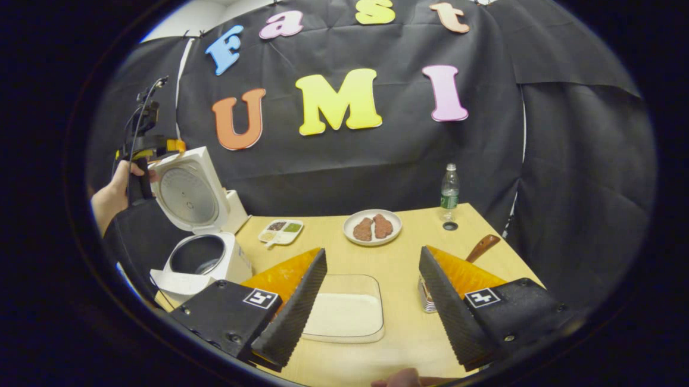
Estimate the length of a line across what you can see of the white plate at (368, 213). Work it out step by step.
Actual span ≈ 20.6 cm
Edges: (343, 227), (401, 227)
Span in pixels = 401 - 343 = 58 px
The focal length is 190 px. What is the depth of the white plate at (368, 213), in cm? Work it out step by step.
Distance = focal length * actual span / span in pixels = 190 * 20.6 / 58 = 67.5 cm
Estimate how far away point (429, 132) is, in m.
0.794
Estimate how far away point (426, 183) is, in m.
0.852
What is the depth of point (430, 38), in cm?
67.4
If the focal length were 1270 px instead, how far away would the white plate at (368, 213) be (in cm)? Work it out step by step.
Distance = focal length * actual span / span in pixels = 1270 * 20.6 / 58 = 451.1 cm
